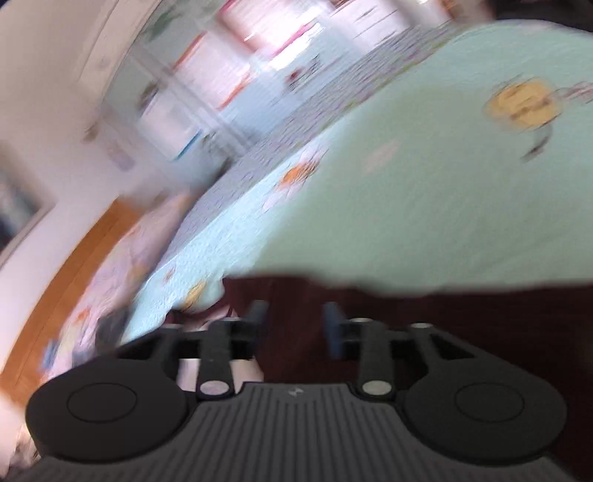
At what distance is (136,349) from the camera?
0.068m

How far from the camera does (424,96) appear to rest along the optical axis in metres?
0.331

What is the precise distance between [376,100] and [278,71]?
1.821m

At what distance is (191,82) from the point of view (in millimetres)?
1990

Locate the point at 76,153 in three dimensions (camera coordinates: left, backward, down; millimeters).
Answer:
(1876, -1722, -759)

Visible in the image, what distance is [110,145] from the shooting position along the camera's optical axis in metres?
2.037

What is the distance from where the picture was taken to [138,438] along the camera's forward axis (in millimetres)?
39

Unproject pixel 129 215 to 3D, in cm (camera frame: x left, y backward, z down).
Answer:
(126.0, -181.8, -20.3)

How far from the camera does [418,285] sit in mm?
167

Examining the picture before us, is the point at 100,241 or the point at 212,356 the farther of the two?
the point at 100,241

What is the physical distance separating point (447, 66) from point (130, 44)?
8.676ft

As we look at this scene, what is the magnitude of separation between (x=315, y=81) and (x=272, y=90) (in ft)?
1.159

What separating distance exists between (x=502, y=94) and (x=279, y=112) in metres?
2.158

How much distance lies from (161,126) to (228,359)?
276.9 cm

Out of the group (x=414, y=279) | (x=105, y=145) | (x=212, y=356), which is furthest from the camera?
(x=105, y=145)

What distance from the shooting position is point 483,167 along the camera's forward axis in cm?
18.2

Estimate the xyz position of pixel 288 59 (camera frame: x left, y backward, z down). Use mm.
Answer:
(66, -1819, -1410)

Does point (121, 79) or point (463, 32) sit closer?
point (463, 32)

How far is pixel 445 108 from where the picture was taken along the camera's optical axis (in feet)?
0.897

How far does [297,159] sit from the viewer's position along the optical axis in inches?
20.98

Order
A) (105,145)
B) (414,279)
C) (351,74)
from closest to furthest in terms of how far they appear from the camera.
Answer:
(414,279) → (351,74) → (105,145)

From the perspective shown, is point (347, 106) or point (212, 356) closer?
point (212, 356)

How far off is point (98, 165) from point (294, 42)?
1.906 metres
